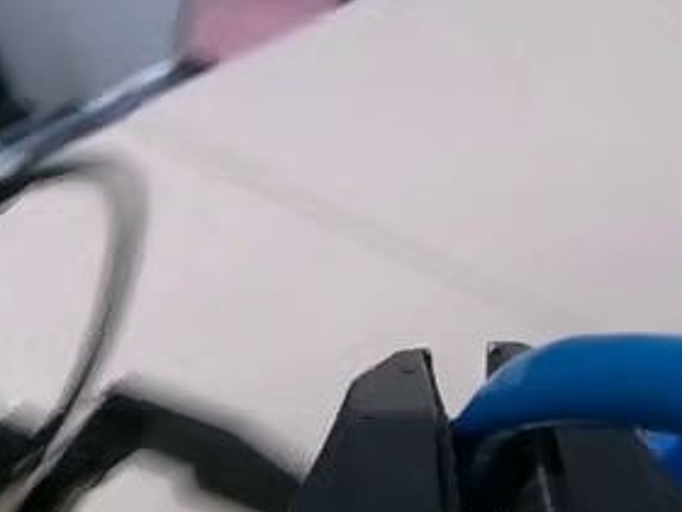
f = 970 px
Seen from the camera, point (193, 481) lies further off than point (478, 454) by about 0.150 m.
Looking through the camera, point (554, 354) is about 0.071 m away.
Seen from the camera, point (619, 366) lies at a depth of 0.067 m.
The depth of point (629, 371) is 0.066 m.
Judging by eye, point (193, 447) is 0.223 m from the camera.
Point (429, 488) and point (619, 366) are 0.016 m apart.
The distance from the camera to point (429, 488) is 0.070 m.
